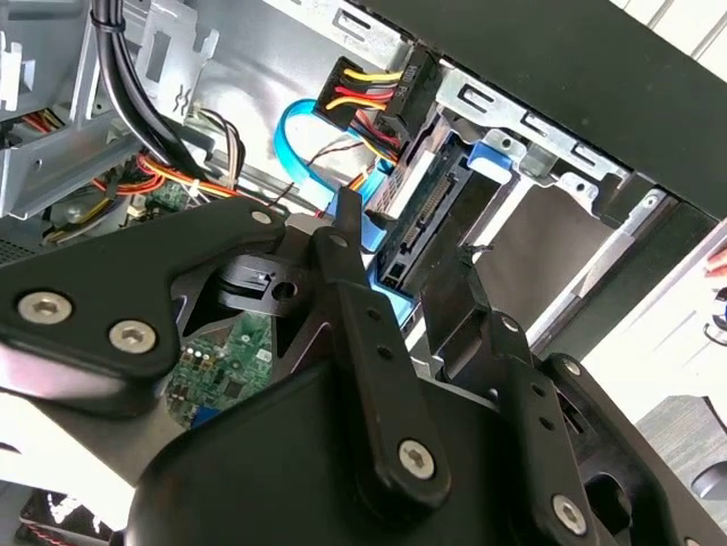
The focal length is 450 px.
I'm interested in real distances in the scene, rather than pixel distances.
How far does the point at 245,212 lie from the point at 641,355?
0.43 m

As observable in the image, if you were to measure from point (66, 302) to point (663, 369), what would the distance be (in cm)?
49.7

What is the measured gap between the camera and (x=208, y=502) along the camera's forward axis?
0.178 feet

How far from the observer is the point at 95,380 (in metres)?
0.06

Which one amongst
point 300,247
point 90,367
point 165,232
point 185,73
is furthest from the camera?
point 185,73

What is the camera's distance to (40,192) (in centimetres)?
20.6

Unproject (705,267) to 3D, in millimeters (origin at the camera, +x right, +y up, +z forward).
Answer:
(283, 2, 365)

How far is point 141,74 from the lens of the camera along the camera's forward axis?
0.25 m

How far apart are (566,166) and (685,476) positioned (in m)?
2.25

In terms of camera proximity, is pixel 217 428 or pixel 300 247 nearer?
pixel 217 428

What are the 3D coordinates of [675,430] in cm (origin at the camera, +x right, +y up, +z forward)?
(118.7, -60.7, 168.5)

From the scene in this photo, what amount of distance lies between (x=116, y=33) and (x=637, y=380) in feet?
1.61

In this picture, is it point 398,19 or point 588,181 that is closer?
point 398,19

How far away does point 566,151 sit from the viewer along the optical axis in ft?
0.52

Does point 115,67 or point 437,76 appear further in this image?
point 115,67

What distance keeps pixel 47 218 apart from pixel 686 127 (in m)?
0.41

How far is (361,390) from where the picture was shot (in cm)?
7.2

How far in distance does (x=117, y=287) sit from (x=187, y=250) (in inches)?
0.66

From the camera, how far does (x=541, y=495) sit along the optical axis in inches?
2.73

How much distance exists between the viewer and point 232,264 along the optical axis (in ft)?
0.33

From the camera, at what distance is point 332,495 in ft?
0.20

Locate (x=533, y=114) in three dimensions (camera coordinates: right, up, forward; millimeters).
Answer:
(58, 53, 151)

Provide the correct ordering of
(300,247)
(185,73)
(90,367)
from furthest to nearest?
(185,73)
(300,247)
(90,367)
